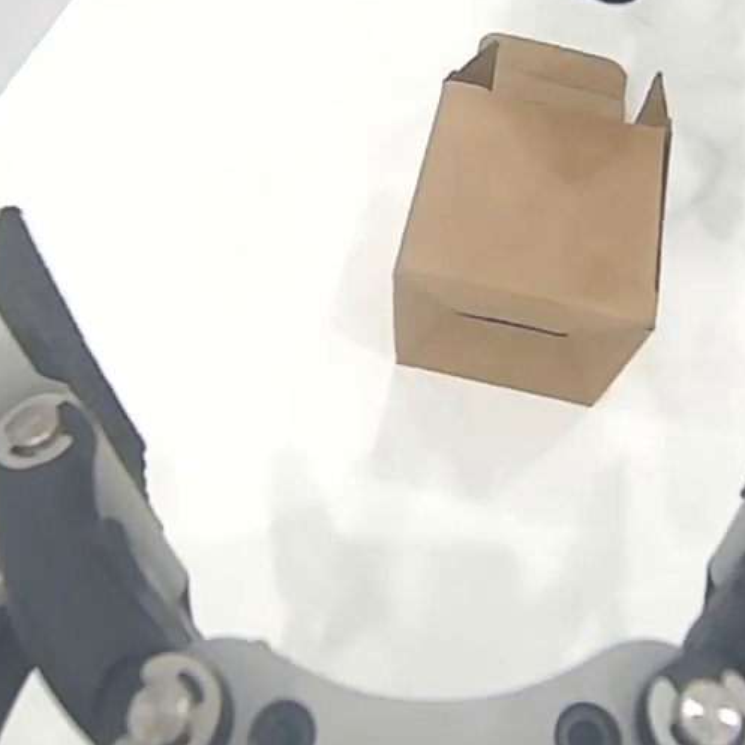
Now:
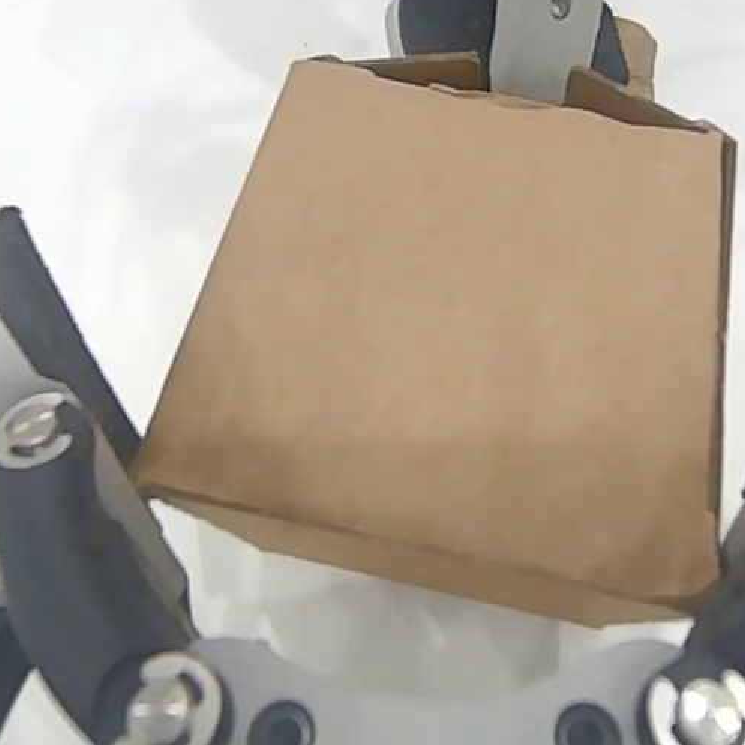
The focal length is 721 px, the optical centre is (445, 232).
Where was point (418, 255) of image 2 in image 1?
[539, 215]
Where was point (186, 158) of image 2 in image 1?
[368, 138]
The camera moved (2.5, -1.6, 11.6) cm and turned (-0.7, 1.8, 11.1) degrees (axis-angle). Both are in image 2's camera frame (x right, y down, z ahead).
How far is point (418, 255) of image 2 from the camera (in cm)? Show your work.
Same point in image 1: (539, 215)
Lens distortion: small
Corrected for the turn = (539, 215) rotated by (0.7, -1.8, -11.1) degrees = (510, 191)
Shift in x = 510 - 418 = 92 px
Pixels from centre = 510 - 445 = 65 px
Depth = (focal length * move right - pixels from centre * move ahead) / shift = (721 * 2.5 - 65 * 11.6) / 92 = (1802.5 - 754) / 92 = 1048.5 / 92 = 11.4 cm
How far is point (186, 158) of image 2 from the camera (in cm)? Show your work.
Same point in image 1: (368, 138)
Lens distortion: small
Corrected for the turn = (368, 138) rotated by (0.7, -1.8, -11.1) degrees = (327, 148)
Shift in x = 327 - 186 = 141 px
Pixels from centre = 327 - 445 = -118 px
Depth = (focal length * move right - pixels from centre * move ahead) / shift = (721 * 2.5 - (-118) * 11.6) / 141 = (1802.5 - (-1368.8)) / 141 = 3171.3 / 141 = 22.5 cm
